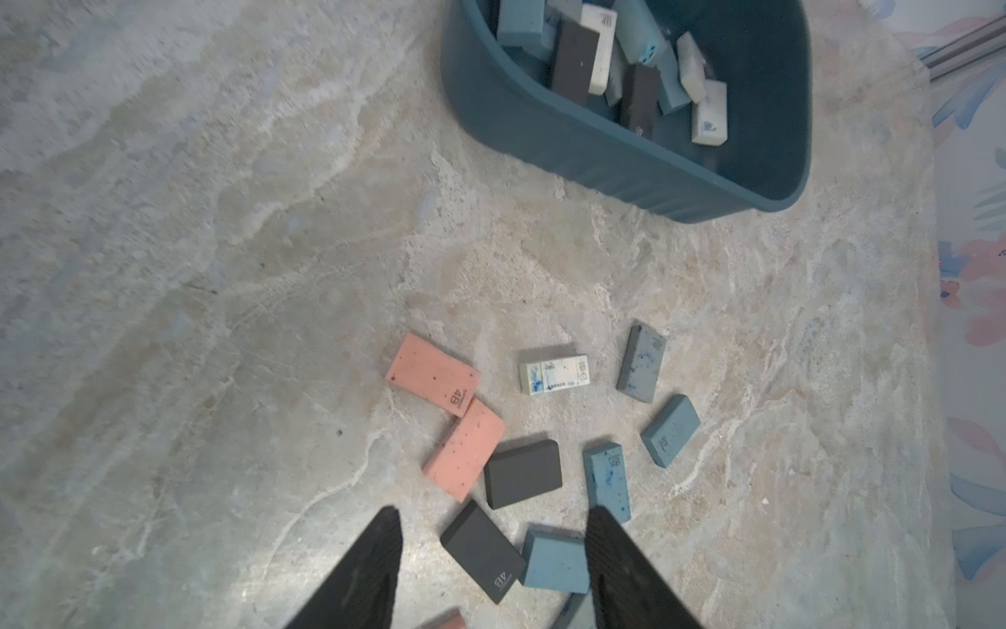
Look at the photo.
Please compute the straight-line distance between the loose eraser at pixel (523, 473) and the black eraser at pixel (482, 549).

Just about 40 mm.

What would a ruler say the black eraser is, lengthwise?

It measures roughly 47 mm.

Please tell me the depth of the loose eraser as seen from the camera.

It's roughly 195 mm from the lens.

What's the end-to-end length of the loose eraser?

Around 46 mm, longest side.

